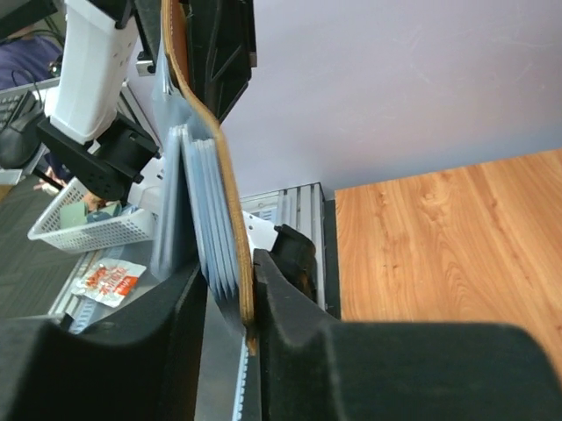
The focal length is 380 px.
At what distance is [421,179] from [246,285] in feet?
2.27

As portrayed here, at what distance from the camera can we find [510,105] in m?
0.68

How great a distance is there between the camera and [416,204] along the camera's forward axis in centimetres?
69.4

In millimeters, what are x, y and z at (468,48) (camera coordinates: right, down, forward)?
(297, -258, 626)

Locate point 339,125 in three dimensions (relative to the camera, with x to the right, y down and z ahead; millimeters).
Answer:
(109, -161, 729)

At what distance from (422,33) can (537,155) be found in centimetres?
30.2

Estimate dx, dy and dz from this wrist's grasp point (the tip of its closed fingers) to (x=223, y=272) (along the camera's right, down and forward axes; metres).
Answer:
(0.002, 0.000, -0.034)

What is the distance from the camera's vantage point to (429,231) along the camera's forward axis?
64.3 centimetres

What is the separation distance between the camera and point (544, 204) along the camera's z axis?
61.5 centimetres

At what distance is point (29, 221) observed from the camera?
2.96 metres

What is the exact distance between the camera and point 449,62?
25.28 inches

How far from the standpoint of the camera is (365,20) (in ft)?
1.99

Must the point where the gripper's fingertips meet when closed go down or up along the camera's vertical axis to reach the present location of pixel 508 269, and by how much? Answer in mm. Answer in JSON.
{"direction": "down", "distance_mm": 64}

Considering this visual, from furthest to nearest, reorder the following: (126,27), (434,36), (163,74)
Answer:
1. (434,36)
2. (126,27)
3. (163,74)

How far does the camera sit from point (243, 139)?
0.76 meters

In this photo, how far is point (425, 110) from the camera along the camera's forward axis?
698 mm

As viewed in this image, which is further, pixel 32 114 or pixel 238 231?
pixel 32 114

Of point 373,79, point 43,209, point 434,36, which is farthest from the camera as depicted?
point 43,209

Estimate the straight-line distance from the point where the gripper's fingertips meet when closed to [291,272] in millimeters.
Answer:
345

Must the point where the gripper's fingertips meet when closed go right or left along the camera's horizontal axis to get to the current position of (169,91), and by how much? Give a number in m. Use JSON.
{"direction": "left", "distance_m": 0.021}

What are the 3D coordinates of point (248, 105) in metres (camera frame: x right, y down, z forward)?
(-0.064, -0.200, 0.716)

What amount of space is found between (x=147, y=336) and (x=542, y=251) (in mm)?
627

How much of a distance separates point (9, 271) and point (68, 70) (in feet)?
9.04

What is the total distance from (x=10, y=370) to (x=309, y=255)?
0.49m

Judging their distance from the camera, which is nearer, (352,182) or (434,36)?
(434,36)

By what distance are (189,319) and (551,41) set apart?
737mm

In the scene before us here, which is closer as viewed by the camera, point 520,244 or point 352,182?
point 520,244
